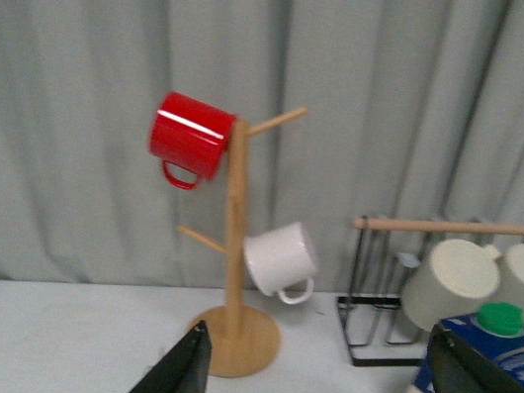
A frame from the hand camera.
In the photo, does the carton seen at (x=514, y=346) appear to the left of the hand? No.
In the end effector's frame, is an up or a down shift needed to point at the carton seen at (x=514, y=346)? Down.
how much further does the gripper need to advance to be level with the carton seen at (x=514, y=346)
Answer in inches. 4.6 in.
